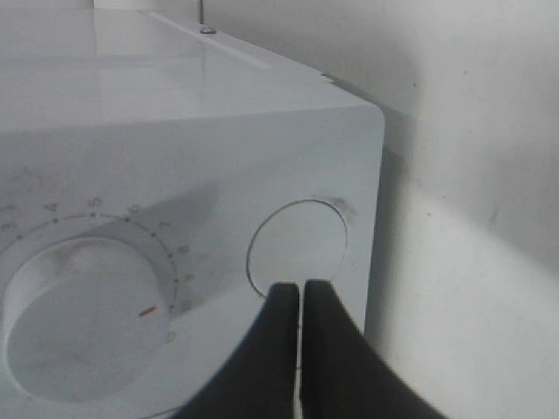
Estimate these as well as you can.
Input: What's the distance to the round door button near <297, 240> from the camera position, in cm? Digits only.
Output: 16.3
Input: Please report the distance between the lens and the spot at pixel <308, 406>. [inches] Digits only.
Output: 3.9
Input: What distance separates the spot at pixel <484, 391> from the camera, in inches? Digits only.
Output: 6.4
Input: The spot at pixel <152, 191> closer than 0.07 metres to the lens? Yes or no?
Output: No.
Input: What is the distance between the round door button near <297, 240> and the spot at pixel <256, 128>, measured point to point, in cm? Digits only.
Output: 3.9
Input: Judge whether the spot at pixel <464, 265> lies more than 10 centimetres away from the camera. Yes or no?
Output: Yes.
